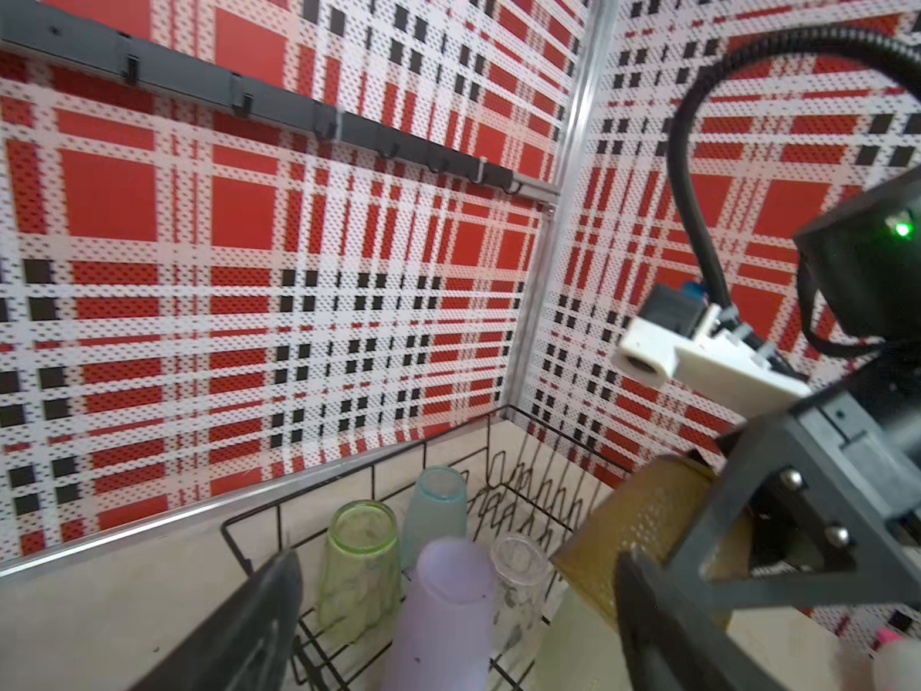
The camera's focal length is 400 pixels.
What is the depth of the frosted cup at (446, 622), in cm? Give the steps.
Actual size ≈ 6.8 cm
Endpoints: (398, 618), (491, 627)
Size in the image = √((491 − 398)² + (627 − 618)²) = 93 px
Depth = focal length × actual size / size in the image = 400 × 6.8 / 93 = 29.2 cm
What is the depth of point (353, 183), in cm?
52.3
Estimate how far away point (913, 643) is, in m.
0.412
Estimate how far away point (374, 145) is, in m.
0.479
